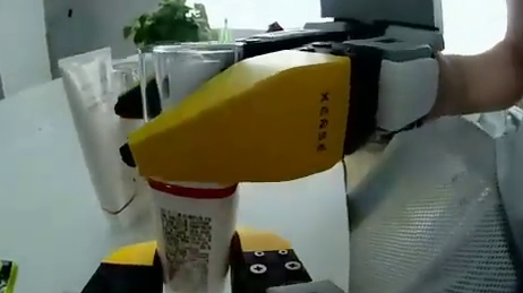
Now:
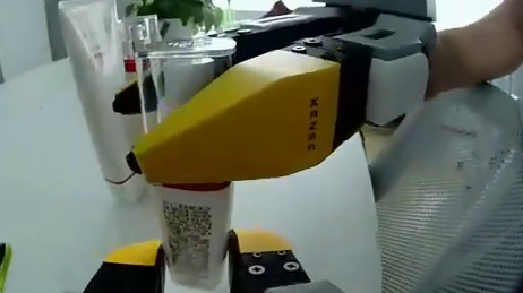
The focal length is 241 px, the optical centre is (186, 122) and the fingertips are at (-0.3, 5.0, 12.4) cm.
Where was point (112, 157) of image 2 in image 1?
[108, 190]
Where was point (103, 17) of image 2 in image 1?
[99, 67]
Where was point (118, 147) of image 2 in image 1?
[114, 181]
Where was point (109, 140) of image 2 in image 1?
[106, 175]
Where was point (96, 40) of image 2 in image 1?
[93, 91]
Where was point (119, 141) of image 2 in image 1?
[115, 175]
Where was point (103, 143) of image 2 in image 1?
[100, 176]
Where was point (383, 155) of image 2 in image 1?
[365, 183]
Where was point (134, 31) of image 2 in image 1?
[127, 78]
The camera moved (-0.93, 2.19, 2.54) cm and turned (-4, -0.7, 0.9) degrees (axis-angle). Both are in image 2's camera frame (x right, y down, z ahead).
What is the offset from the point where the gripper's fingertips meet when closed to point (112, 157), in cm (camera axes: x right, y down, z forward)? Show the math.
Match in image 1: (108, 190)
Lens distortion: too large to triangulate
Depth by eye ≈ 19.3 cm
Right of the camera ≈ -6.2 cm
Down from the camera ≈ 3.0 cm
From the fingertips = (right, down, depth) - fingertips = (-6.2, 3.0, 19.3) - (-0.3, 5.0, 12.4) = (-5.9, -2.0, 6.9) cm
Would the fingertips close on that exact spot? no
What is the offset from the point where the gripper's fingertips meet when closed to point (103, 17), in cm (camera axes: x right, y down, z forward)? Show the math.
Match in image 1: (99, 67)
Lens distortion: too large to triangulate
Depth by eye ≈ 16.4 cm
Right of the camera ≈ -6.4 cm
Down from the camera ≈ -8.0 cm
From the fingertips = (right, down, depth) - fingertips = (-6.4, -8.0, 16.4) - (-0.3, 5.0, 12.4) = (-6.1, -13.0, 4.0) cm
Would the fingertips close on that exact spot? no
